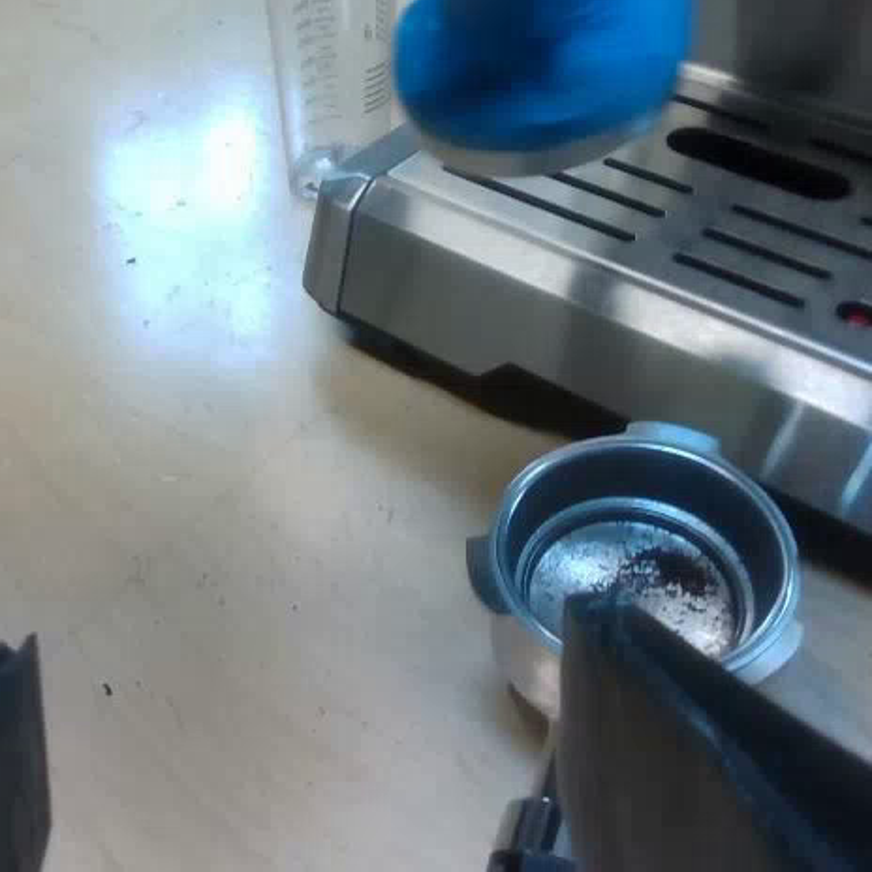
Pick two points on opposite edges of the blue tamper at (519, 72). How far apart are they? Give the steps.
Physical size: about 4.7 cm
Endpoints: (393, 72), (677, 72)
Size in the image = 677 - 393 = 284 px
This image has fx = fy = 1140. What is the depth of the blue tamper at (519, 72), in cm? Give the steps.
Distance = focal length * physical size / size in the image = 1140 * 4.7 / 284 = 18.9 cm
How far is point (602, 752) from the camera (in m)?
0.11
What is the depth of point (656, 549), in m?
0.25
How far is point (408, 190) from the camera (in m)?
0.35
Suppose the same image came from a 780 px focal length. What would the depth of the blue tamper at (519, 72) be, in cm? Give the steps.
Distance = focal length * physical size / size in the image = 780 * 4.7 / 284 = 12.9 cm
